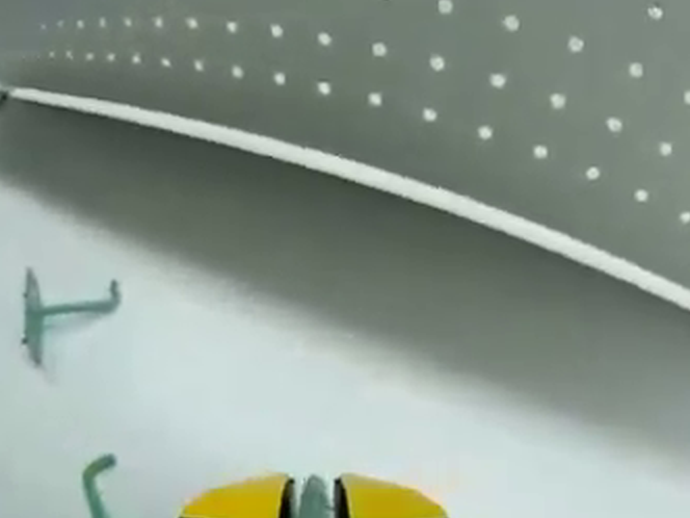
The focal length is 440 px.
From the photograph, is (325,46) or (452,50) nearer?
(452,50)

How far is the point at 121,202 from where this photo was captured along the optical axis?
8.35 inches

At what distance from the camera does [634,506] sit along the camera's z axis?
0.392 ft

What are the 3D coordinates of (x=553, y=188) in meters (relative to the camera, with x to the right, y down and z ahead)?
(0.094, -0.032, 0.181)

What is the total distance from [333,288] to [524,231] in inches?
3.90

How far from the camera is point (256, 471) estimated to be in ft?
0.428

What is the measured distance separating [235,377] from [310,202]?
0.097 metres

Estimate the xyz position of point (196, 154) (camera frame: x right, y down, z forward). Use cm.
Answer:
(-8.5, -6.1, 24.0)

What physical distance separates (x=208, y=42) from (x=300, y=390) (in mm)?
175

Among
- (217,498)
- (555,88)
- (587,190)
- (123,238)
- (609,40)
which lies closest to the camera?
(217,498)

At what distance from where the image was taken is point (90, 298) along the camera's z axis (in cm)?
17.1

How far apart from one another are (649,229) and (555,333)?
6.9 centimetres

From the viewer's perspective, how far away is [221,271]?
0.184 metres

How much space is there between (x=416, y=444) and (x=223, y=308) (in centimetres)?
9.1

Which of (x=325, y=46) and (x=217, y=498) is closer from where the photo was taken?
(x=217, y=498)

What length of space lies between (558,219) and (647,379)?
86mm

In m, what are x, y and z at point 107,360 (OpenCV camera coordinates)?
(-0.093, 0.040, 0.152)

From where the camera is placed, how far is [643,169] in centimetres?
15.3

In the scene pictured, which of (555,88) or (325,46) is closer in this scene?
(555,88)

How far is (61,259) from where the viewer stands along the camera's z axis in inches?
7.29

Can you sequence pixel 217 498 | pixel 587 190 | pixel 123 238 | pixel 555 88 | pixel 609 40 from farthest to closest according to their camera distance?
1. pixel 123 238
2. pixel 587 190
3. pixel 555 88
4. pixel 609 40
5. pixel 217 498

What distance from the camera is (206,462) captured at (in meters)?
0.130

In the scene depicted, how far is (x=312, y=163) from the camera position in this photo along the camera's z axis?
23.1cm
